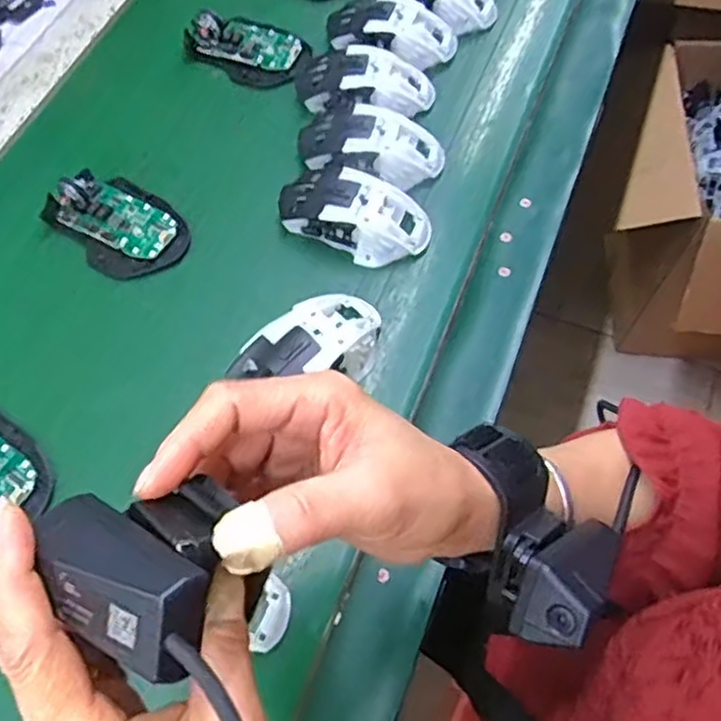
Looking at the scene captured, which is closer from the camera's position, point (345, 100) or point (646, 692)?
point (646, 692)

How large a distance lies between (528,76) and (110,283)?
1.311ft

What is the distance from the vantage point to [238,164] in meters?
0.57

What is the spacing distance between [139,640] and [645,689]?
21.1cm

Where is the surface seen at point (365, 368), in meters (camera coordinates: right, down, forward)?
(0.004, 0.006, 0.487)

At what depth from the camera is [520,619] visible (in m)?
0.28

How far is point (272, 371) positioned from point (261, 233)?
135 millimetres

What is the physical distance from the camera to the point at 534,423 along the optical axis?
3.992 feet

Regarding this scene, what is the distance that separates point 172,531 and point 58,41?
0.58 meters

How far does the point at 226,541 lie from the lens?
0.23 meters

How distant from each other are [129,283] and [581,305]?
4.080 feet

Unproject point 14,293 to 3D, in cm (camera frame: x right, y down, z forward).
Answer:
(-25.7, -5.0, 52.1)

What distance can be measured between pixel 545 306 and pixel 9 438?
1303mm

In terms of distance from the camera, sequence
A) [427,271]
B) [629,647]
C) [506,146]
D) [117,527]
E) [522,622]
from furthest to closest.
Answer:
1. [506,146]
2. [427,271]
3. [629,647]
4. [522,622]
5. [117,527]

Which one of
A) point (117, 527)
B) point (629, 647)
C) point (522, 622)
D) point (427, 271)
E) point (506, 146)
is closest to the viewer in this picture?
point (117, 527)

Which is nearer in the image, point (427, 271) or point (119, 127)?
point (427, 271)

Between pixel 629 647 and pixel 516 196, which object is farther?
pixel 516 196

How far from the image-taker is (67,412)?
18.53 inches

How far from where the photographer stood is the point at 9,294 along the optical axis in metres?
0.52

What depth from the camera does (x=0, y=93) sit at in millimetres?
616

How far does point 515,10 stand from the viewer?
65.3 centimetres

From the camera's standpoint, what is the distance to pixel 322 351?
0.45 m

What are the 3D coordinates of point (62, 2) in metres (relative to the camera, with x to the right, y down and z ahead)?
(-0.285, -0.342, 0.670)
